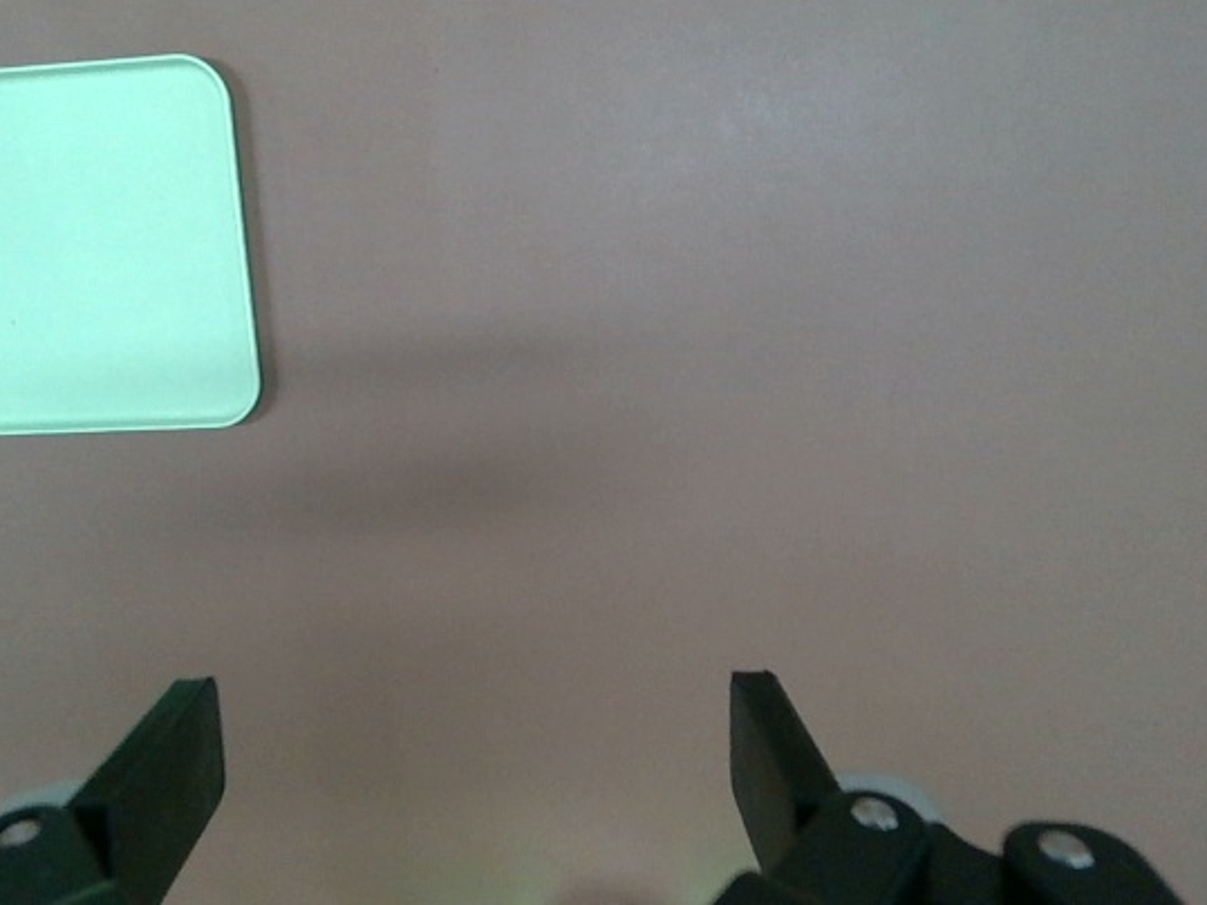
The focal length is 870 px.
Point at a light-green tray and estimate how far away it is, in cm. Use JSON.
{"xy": [32, 272], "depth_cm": 63.9}
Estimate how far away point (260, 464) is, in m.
0.656
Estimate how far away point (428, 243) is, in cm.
61.6
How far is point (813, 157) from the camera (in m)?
0.584
